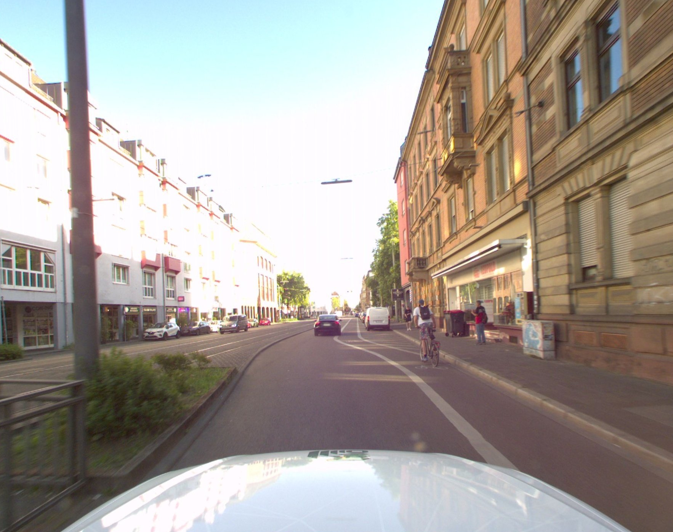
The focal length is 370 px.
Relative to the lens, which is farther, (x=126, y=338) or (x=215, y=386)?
(x=126, y=338)

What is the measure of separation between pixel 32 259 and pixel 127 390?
89.8ft

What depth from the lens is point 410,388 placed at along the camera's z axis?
24.3 ft

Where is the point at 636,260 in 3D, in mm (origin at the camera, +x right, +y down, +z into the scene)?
(5830, -84, 7309)

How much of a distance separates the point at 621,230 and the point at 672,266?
1853 millimetres

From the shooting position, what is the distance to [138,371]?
15.2 ft

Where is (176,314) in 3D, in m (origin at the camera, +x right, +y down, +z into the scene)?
(-17.35, 5.23, 39.48)

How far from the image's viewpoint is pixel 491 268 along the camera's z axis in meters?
14.9

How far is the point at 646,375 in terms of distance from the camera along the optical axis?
668cm

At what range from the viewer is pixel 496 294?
17180 millimetres

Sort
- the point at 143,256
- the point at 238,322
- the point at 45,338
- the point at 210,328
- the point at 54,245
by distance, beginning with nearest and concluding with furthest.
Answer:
the point at 54,245 < the point at 45,338 < the point at 143,256 < the point at 238,322 < the point at 210,328

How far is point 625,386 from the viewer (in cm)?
617

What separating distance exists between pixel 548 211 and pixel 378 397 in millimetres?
7517

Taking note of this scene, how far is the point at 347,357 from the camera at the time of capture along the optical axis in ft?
42.5

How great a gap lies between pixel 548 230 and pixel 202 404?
10.0m

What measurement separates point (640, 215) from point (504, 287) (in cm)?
909

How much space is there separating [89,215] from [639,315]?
30.5 ft

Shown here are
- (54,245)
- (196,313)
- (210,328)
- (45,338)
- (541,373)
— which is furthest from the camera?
(196,313)

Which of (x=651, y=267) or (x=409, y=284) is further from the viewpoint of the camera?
(x=409, y=284)

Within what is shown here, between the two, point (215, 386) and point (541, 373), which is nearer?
point (215, 386)

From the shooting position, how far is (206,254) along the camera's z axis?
4770 cm

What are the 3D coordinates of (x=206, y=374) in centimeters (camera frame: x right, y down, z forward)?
(-291, 241, 803)

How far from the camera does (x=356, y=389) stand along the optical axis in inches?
285
